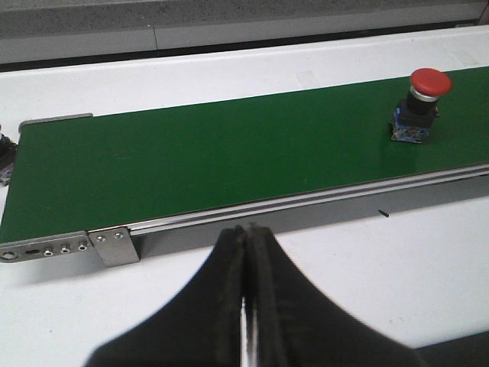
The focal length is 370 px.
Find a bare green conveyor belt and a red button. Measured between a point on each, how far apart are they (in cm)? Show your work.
Bare green conveyor belt: pixel (114, 170), depth ≈ 37.7 cm
Red button: pixel (430, 82), depth ≈ 36.1 cm
Offset across the image ≈ 31.9 cm
Depth offset = 37.7 - 36.1 = 1.6 cm
Total distance = sqrt(offset across the image^2 + depth offset^2) = sqrt(31.9^2 + 1.6^2) = 31.9 cm
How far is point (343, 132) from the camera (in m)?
0.417
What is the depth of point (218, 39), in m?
0.613
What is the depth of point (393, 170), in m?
0.383
